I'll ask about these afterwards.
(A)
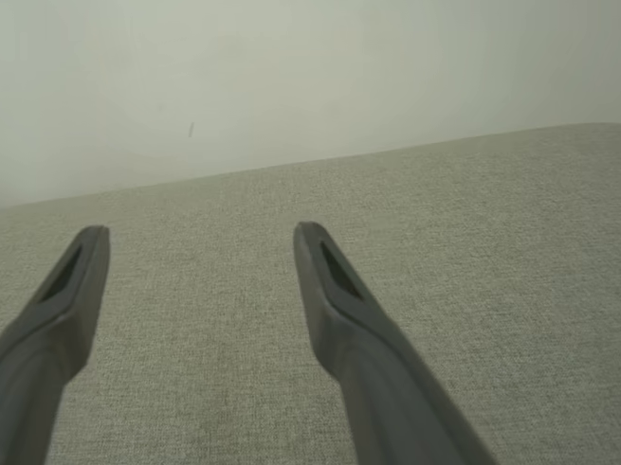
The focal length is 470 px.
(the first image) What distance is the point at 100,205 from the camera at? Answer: 38.7 cm
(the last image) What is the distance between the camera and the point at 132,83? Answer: 52.1 cm
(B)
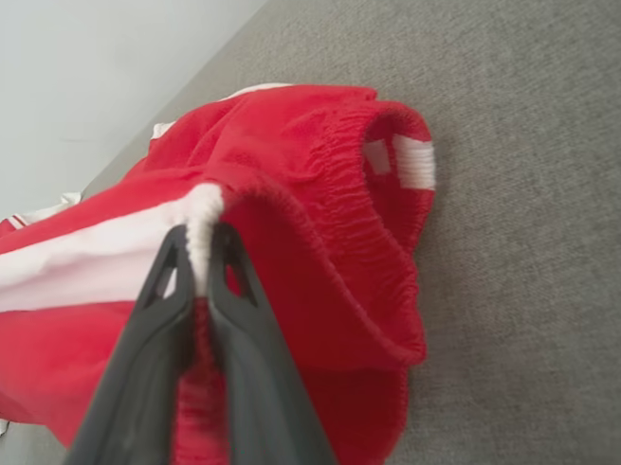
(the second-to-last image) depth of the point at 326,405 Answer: 20.7 cm
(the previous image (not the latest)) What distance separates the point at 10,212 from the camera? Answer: 39.9 cm
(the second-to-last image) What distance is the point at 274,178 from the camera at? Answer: 40.2 cm
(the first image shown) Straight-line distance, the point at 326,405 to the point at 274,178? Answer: 23.2 cm
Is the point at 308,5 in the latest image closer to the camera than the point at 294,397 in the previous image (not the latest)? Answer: nope
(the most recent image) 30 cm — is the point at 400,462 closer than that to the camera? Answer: yep
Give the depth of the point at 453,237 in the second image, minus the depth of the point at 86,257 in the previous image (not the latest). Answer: 7.4 cm
